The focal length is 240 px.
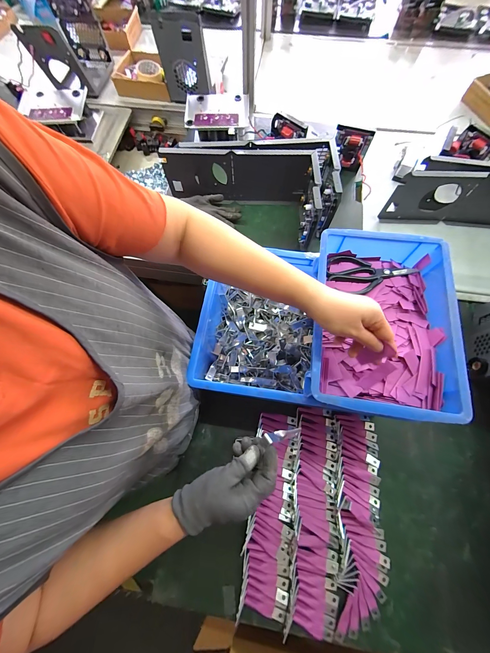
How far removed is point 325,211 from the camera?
587mm

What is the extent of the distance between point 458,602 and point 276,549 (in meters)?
0.347

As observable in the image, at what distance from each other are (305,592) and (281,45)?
5.601ft

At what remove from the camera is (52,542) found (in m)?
0.185

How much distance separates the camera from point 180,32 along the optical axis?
680 mm

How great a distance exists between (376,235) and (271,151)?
0.360 m

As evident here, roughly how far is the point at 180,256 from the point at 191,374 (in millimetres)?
204

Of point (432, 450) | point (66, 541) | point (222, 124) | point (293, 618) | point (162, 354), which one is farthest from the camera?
point (222, 124)

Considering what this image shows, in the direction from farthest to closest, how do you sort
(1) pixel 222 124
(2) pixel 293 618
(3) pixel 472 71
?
1. (3) pixel 472 71
2. (1) pixel 222 124
3. (2) pixel 293 618

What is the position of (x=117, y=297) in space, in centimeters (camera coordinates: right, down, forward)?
(-12.5, -2.9, 23.1)

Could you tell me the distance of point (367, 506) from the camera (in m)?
0.461

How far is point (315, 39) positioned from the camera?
0.981m

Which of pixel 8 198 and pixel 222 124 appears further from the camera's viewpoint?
pixel 222 124

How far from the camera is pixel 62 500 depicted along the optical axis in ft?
0.608

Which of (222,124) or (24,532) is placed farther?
(222,124)

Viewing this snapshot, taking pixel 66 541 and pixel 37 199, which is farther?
pixel 66 541

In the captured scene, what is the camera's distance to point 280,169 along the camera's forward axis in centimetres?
73.0

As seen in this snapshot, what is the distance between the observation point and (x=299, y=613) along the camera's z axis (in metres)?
0.414

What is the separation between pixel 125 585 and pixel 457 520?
1310 mm

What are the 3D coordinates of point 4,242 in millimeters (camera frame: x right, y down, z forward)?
(-158, -55, 156)

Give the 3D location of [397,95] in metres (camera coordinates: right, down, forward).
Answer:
(0.617, -0.932, 0.955)

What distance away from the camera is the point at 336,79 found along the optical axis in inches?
39.61

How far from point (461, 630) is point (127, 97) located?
166.5 cm
